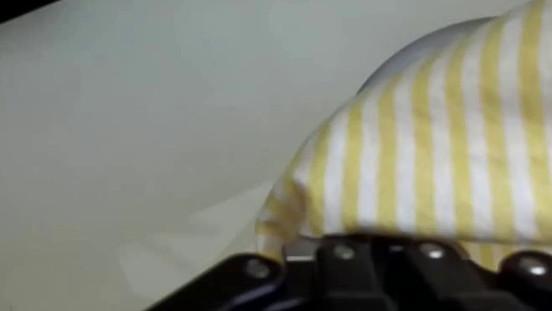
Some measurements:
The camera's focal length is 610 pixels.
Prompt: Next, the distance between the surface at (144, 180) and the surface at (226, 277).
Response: About 1.44 m.

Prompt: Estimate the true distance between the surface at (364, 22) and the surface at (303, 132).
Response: About 0.30 m.

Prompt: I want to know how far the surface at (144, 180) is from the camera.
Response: About 1.51 m.

